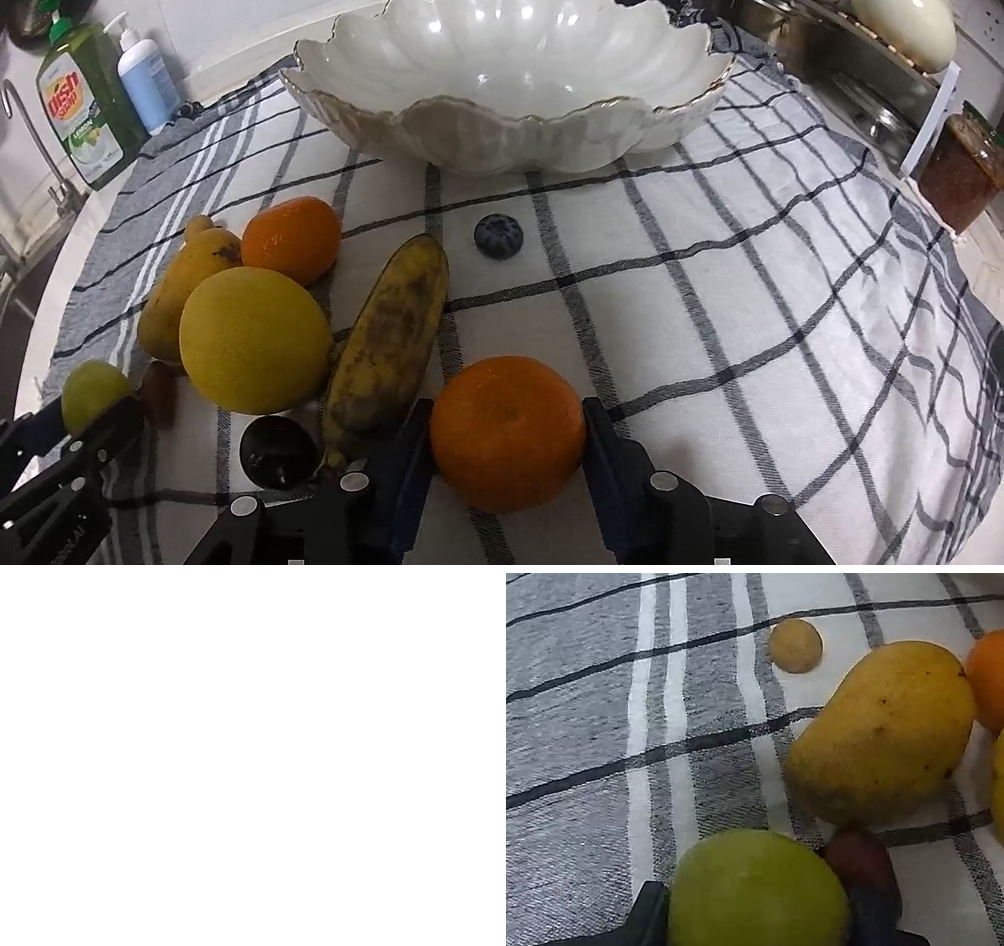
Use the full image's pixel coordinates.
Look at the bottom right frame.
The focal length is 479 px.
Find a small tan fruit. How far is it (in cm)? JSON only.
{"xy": [796, 644], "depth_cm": 18.7}
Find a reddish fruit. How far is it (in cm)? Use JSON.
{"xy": [863, 857], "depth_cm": 13.4}
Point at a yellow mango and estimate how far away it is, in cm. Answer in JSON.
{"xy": [883, 732], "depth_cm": 13.9}
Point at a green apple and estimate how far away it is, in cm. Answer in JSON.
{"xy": [755, 924], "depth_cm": 9.6}
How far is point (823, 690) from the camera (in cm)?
19.2
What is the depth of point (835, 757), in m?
0.139
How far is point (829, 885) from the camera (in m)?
0.106
